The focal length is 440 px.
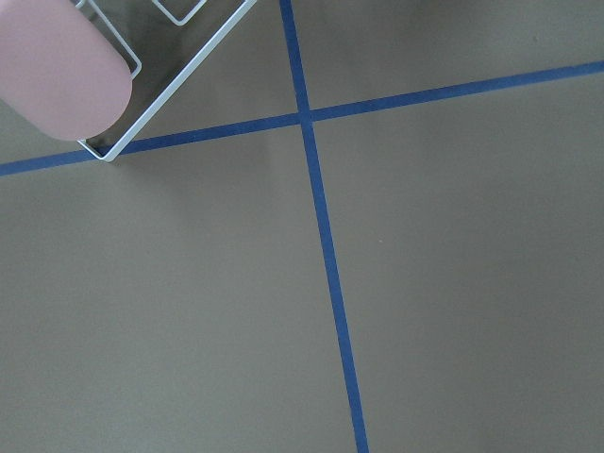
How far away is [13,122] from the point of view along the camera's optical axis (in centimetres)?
37.5

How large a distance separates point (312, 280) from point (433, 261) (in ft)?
0.344

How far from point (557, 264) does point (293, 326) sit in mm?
233

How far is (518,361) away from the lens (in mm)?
378

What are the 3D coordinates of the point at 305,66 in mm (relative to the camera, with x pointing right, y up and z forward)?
(2, 139, 376)

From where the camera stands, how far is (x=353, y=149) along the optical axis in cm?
37.6

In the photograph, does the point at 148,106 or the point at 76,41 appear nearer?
the point at 76,41

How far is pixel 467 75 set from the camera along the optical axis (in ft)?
1.234

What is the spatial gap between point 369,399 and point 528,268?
0.581 feet

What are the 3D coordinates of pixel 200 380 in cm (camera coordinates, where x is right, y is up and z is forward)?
(-8.7, -13.0, 37.7)

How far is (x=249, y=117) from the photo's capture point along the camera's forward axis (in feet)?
1.233

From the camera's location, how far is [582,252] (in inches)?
14.85

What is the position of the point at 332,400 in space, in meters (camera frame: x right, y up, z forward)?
(0.026, -0.147, 0.377)

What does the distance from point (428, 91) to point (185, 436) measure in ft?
1.190

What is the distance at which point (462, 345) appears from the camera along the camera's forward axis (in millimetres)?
378

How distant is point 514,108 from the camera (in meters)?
0.376

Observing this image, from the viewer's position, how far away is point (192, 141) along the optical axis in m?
0.375

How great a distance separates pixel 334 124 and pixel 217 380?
9.53 inches

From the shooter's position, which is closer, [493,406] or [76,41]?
[76,41]

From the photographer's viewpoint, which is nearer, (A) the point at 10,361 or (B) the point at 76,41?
(B) the point at 76,41
